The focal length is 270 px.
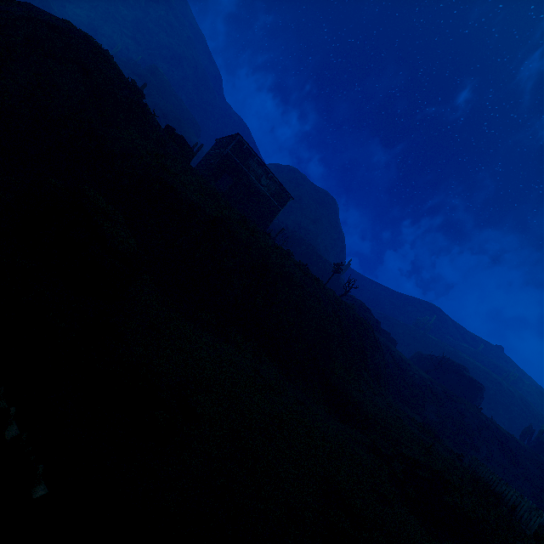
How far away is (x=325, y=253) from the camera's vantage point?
216 ft

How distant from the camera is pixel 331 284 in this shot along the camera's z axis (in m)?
51.0

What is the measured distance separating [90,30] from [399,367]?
4023 inches

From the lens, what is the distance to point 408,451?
11.6 meters

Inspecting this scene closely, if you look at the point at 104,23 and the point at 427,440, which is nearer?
the point at 427,440

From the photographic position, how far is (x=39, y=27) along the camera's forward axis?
44.3 feet

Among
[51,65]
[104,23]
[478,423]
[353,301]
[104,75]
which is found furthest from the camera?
[104,23]

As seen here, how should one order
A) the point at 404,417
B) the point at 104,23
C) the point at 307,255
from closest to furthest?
the point at 404,417
the point at 307,255
the point at 104,23

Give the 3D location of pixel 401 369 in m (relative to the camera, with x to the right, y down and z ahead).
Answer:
(16.32, 12.26, 34.25)

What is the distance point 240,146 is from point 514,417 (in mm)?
68166

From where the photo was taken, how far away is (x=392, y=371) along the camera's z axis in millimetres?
32500

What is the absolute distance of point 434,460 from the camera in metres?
11.2

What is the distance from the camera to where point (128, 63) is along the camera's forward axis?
62031 millimetres

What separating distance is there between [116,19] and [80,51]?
9035cm

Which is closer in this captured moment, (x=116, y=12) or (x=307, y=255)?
(x=307, y=255)

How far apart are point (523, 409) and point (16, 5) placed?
8503 centimetres

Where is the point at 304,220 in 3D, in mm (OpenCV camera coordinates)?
(7896, -12407, 65625)

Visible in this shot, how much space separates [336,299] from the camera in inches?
985

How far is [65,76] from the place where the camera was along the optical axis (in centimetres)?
1309

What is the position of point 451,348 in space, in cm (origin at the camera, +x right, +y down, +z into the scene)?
(4271, 1807, 6462)

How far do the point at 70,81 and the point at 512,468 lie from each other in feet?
151

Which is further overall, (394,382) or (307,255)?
(307,255)

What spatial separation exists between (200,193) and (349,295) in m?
34.6
